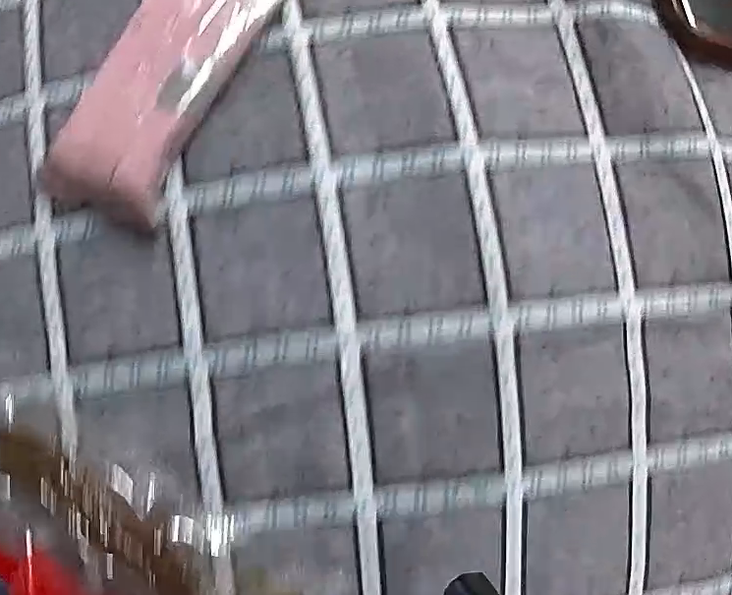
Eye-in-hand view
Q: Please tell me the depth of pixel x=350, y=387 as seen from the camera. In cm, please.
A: Depth: 14.5 centimeters.
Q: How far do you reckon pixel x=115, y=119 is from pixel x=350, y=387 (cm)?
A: approx 8.8 centimeters
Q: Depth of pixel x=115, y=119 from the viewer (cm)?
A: Its depth is about 13.7 centimeters.
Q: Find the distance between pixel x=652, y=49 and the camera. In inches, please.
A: The depth is 6.1 inches.
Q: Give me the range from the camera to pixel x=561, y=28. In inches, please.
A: Roughly 6.1 inches from the viewpoint.
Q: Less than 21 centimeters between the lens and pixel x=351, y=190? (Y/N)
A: Y
